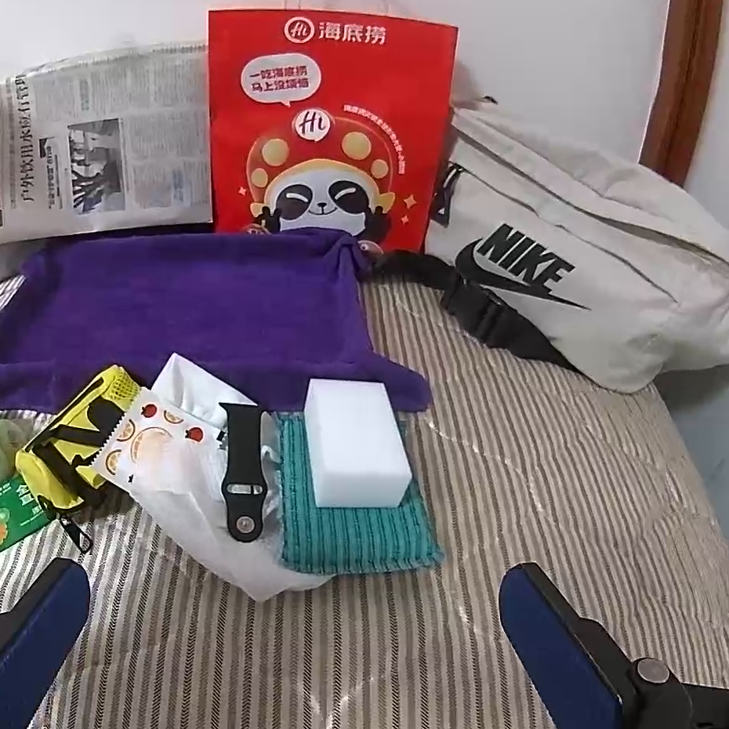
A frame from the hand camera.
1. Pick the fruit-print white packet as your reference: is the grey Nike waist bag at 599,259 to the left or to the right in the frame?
right
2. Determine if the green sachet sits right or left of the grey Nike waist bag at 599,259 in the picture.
left
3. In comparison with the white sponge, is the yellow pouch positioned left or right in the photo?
left
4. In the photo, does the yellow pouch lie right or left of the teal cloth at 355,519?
left
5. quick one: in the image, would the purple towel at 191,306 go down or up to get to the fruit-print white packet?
down
